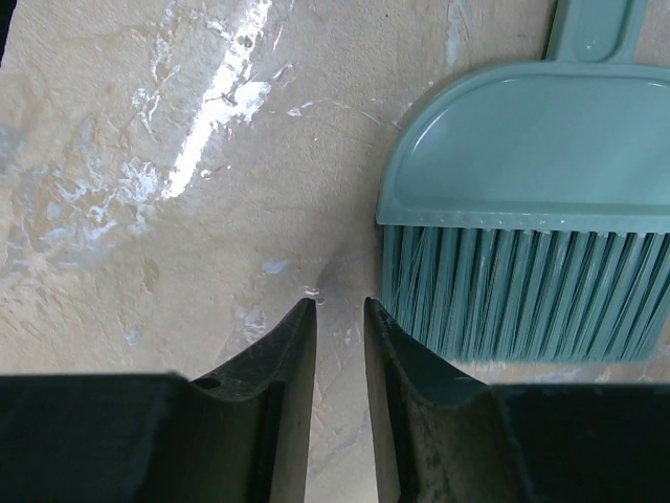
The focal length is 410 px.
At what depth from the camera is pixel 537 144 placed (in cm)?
14.0

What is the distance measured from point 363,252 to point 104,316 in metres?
0.110

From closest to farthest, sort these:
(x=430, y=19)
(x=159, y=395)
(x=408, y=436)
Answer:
(x=159, y=395) < (x=408, y=436) < (x=430, y=19)

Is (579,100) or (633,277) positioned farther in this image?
(633,277)

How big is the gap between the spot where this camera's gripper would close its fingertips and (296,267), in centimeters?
2.4

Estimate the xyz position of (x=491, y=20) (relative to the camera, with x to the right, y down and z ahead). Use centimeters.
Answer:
(4.6, -7.3, 12.6)

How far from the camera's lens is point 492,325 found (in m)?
0.166

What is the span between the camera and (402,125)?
0.453 feet

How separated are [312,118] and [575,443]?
0.125 metres

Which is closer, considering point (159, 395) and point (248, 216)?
point (159, 395)

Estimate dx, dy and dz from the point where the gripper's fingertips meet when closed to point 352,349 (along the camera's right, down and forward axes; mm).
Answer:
(5, 21, 25)

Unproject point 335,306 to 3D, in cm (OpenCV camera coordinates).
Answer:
(-0.3, 2.0, 16.6)

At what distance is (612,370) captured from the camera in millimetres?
179

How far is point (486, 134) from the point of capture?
13.8 cm

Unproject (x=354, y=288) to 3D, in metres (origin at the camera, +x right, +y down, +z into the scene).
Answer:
(0.004, 0.012, 0.163)

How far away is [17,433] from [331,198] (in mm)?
124

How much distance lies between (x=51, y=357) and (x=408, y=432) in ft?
0.590

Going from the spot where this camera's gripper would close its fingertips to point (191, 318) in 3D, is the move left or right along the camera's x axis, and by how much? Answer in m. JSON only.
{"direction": "left", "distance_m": 0.061}

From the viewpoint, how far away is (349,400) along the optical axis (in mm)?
186

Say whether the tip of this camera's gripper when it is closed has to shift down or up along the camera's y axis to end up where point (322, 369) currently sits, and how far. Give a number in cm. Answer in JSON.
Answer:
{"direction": "down", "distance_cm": 3.0}

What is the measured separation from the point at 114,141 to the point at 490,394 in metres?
0.148

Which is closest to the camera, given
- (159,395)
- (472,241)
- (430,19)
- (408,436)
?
(159,395)

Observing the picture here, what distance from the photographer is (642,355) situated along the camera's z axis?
175mm

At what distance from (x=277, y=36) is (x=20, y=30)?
8.0 cm

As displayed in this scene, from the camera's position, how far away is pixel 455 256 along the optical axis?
0.505ft

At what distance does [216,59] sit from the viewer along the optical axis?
0.130m

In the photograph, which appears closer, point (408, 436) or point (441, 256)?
point (408, 436)
